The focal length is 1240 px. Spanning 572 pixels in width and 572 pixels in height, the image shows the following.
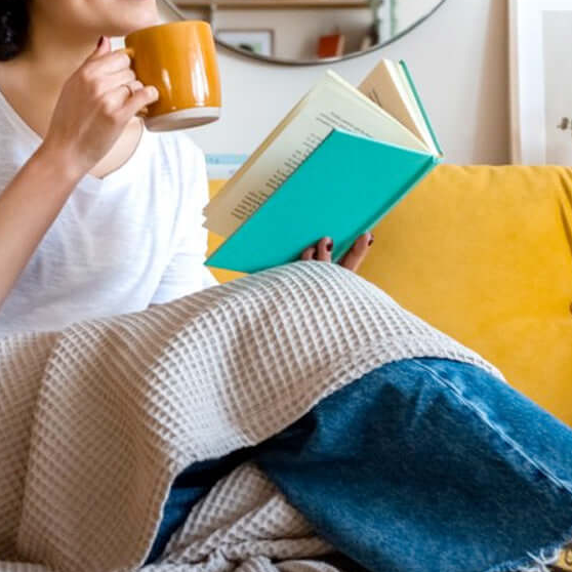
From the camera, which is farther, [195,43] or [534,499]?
[195,43]

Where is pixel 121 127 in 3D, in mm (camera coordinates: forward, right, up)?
(1232, -165, 159)

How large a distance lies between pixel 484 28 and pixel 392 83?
3.53ft

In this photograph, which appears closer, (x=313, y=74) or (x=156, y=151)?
(x=156, y=151)

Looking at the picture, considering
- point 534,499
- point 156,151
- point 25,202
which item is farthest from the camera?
point 156,151

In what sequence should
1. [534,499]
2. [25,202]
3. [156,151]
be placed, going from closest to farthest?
[534,499] < [25,202] < [156,151]

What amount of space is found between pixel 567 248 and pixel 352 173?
53 centimetres

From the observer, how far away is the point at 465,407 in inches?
40.4

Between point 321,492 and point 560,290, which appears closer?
point 321,492

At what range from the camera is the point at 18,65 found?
4.87 ft

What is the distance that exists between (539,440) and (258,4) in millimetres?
1487

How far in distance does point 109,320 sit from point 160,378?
0.14m

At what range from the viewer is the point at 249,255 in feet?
4.46

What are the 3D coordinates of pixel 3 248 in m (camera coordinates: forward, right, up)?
(1.22, -0.28, 0.04)

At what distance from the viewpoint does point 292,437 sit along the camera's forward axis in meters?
1.09

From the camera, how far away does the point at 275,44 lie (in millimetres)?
2354

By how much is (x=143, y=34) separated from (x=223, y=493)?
478 mm

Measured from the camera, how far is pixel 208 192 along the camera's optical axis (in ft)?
5.52

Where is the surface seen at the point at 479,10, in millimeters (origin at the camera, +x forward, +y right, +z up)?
(2398, 378, 538)

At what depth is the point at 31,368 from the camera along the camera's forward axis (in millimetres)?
1155

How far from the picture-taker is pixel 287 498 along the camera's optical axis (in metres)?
1.10

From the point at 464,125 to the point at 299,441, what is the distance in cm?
144

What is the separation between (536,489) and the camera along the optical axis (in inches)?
39.4
